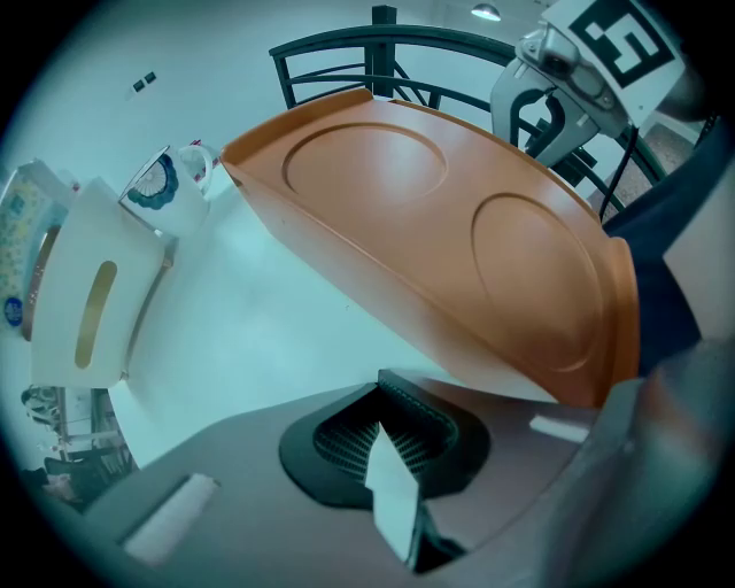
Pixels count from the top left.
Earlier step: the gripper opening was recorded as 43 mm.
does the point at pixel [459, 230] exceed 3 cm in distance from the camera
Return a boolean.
True

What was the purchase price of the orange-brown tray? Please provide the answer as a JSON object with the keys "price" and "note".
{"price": null, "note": "The price cannot be determined from the photo."}

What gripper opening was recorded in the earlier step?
It was 43 mm.

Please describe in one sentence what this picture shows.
A fisheye view shows a gripper near a white table that holds an orange-brown tray with two circular outlines, a patterned white cup and a white container with a slot, while another device bearing a black-and-white marker is visible at the upper right.

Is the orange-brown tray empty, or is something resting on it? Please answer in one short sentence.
The tray is empty.

